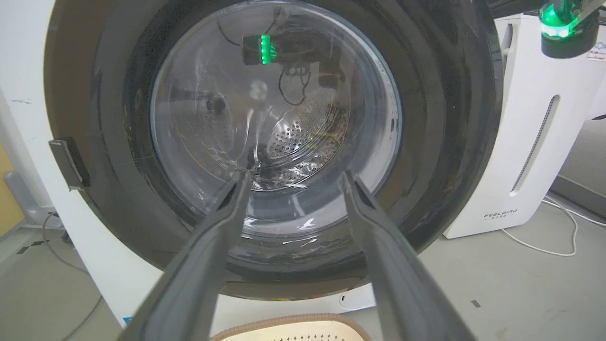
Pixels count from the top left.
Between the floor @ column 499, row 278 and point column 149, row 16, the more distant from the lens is the floor @ column 499, row 278.
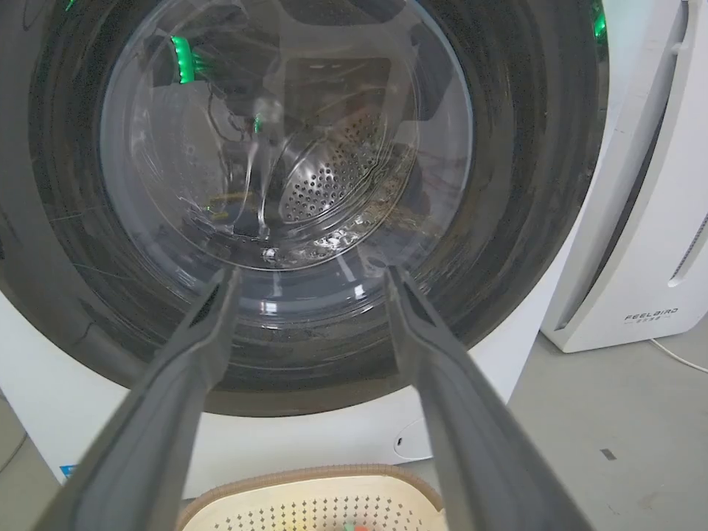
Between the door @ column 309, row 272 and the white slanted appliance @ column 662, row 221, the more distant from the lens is the white slanted appliance.
